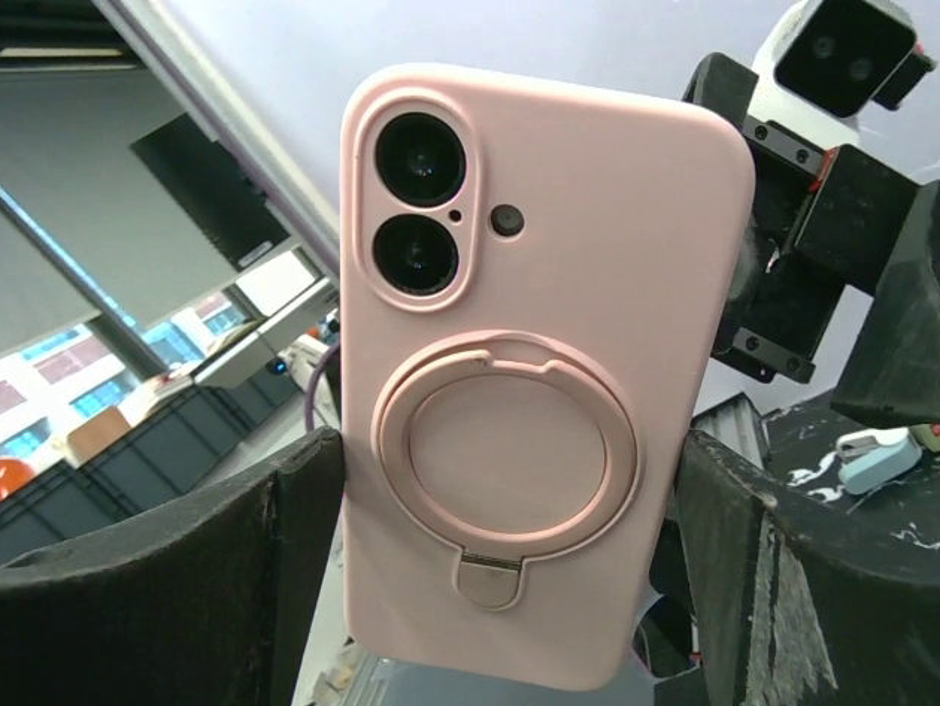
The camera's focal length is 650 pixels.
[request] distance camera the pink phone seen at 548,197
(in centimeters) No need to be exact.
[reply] approx. 12 cm
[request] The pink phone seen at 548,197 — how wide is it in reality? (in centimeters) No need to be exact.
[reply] approx. 7 cm
